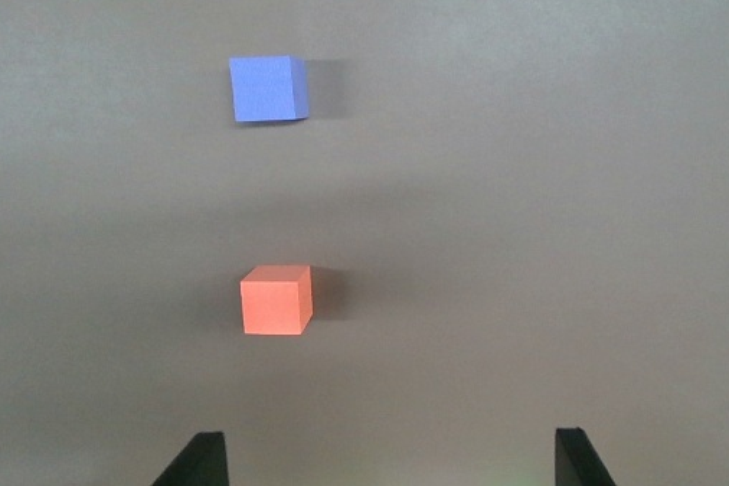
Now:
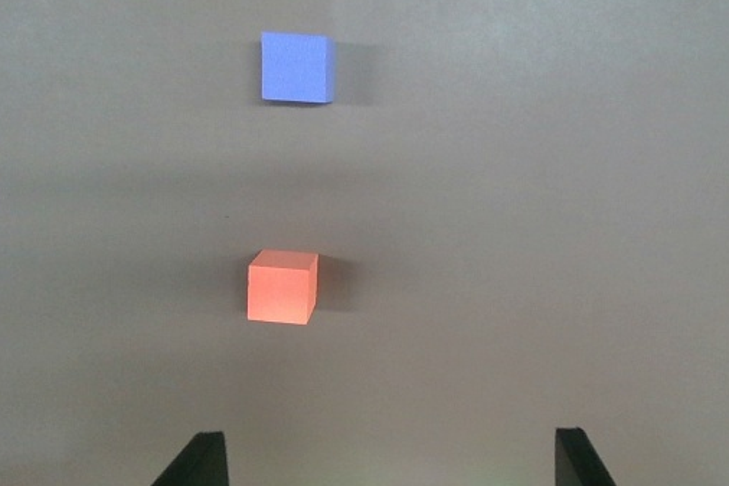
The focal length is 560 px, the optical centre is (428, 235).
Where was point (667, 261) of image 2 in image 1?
[660, 245]
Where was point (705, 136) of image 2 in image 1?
[683, 114]
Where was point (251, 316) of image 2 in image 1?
[248, 330]
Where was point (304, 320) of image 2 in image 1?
[299, 331]
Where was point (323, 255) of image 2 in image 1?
[315, 267]
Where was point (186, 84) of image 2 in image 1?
[170, 115]
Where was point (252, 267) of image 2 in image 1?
[244, 283]
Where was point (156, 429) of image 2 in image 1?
[175, 446]
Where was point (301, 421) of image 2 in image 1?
[311, 431]
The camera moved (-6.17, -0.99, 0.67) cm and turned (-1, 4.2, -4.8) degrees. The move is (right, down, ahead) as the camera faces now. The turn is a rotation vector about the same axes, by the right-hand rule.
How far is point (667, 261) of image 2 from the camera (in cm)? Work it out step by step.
Match in image 1: (660, 245)
Lens distortion: small
With the camera's turn undone = (660, 245) rotated by (1, -4.2, 4.8) degrees = (612, 252)
Parallax in x = 612 - 667 = -55 px
Pixels from centre = 612 - 428 = 184 px
Depth = (focal length * move right - pixels from centre * move ahead) / parallax = (560 * (-6.17) - 184 * 0.67) / (-55) = (-3455.2 - 123.28) / (-55) = -3578.48 / (-55) = 65.1 cm
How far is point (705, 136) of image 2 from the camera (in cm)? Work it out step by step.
Match in image 1: (683, 114)
Lens distortion: small
With the camera's turn undone = (683, 114) rotated by (1, -4.2, 4.8) degrees = (645, 127)
Parallax in x = 645 - 705 = -60 px
Pixels from centre = 645 - 428 = 217 px
Depth = (focal length * move right - pixels from centre * move ahead) / parallax = (560 * (-6.17) - 217 * 0.67) / (-60) = (-3455.2 - 145.39) / (-60) = -3600.59 / (-60) = 60.0 cm
